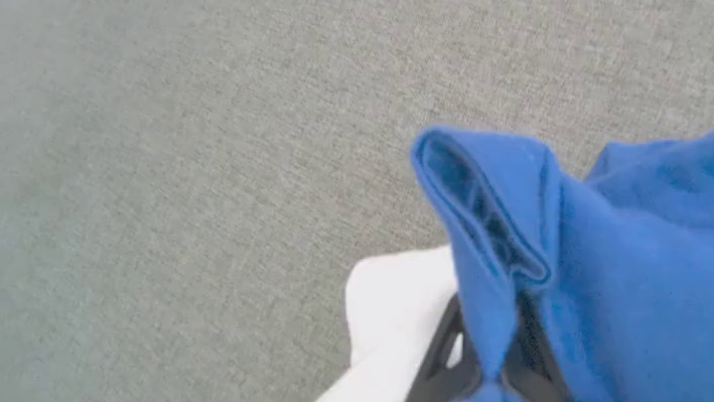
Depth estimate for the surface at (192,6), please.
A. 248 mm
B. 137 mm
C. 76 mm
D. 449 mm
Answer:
A
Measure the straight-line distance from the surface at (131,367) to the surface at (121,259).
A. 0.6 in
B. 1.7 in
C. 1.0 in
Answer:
B
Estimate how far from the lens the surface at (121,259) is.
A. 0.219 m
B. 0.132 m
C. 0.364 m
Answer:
A
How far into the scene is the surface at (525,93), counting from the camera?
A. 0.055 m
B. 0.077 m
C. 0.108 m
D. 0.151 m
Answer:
D
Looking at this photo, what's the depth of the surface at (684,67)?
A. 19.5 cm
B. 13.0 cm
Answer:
B
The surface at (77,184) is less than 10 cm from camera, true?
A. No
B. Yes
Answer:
A
